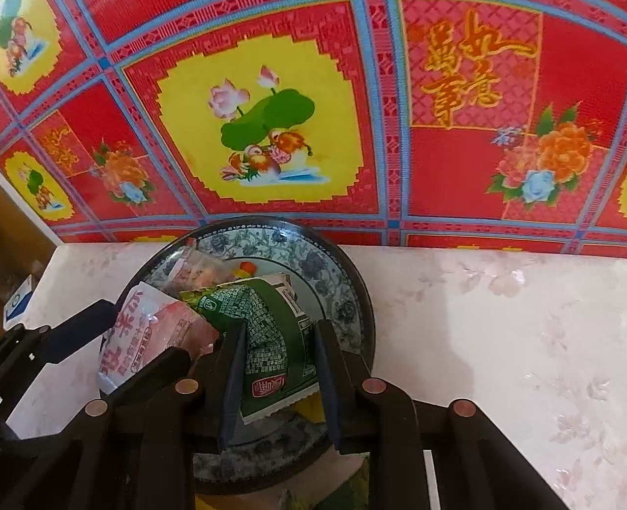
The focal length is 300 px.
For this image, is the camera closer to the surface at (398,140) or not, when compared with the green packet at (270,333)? no
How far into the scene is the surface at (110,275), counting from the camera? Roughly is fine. about 23 cm
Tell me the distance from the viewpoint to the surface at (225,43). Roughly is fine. about 11 cm
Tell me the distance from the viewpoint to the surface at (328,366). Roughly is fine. about 9 cm
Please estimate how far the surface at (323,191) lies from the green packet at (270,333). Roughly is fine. about 10 cm
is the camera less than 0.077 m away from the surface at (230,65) no
